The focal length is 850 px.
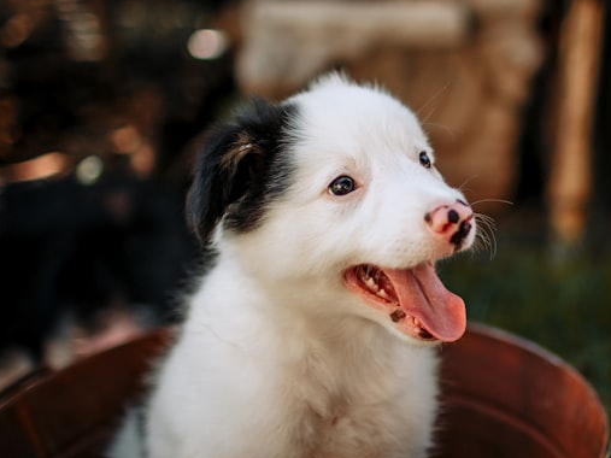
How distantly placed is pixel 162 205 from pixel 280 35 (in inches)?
52.0

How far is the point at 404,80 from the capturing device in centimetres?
419

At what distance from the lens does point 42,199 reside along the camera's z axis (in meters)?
3.17

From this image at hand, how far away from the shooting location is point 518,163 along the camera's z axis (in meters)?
4.55

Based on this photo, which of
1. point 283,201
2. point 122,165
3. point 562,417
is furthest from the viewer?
point 122,165

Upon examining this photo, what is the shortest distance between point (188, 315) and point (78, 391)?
479mm

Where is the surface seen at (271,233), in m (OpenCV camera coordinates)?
(-0.06, 0.01, 1.55)

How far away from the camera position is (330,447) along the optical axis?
1660 millimetres

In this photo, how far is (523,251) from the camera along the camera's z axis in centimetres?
384

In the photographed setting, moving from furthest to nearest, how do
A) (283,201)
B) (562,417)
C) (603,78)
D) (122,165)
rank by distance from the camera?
(122,165) → (603,78) → (562,417) → (283,201)

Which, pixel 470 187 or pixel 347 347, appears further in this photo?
pixel 470 187

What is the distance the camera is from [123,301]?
3060 mm

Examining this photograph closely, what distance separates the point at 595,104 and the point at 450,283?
1.10m

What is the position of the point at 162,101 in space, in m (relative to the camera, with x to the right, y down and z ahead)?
(-0.81, -0.72, 4.97)

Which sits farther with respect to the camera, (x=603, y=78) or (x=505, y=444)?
(x=603, y=78)

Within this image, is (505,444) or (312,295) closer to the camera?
(312,295)

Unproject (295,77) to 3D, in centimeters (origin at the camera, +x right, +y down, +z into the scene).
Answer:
(-4, -71, 406)

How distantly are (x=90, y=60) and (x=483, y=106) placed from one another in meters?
2.30

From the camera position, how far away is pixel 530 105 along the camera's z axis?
455 cm

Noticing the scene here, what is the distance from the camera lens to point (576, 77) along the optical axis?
364cm

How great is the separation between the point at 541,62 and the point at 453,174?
735 millimetres

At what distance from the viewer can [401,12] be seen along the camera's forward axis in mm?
4134

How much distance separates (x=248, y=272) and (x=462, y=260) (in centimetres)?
230
